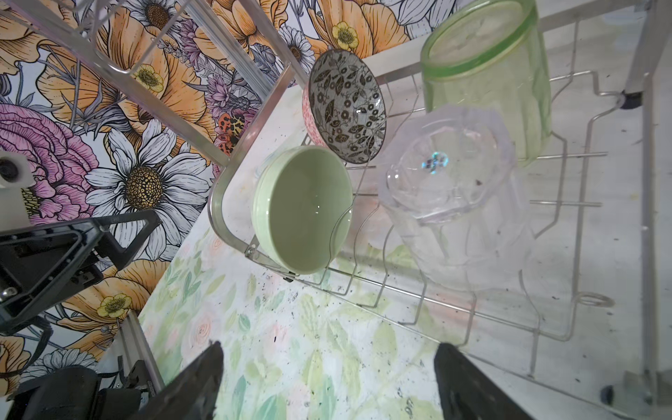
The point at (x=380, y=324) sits 24.1 centimeters from the camera.
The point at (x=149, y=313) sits 54.9 centimeters from the camera.
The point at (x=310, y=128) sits 24.4 centimeters from the camera.
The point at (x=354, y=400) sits 22.3 centimeters from the camera.
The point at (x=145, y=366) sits 45.2 centimeters from the camera.
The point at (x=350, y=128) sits 31.5 centimeters from the camera.
